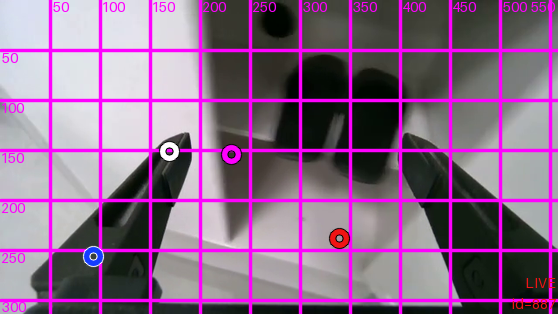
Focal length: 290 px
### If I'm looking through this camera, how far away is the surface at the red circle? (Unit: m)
0.539m

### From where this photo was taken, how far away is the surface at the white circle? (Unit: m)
0.111m

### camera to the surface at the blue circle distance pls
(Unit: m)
0.068m

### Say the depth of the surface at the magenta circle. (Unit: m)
0.632m

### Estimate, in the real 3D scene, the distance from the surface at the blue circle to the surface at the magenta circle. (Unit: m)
0.567m

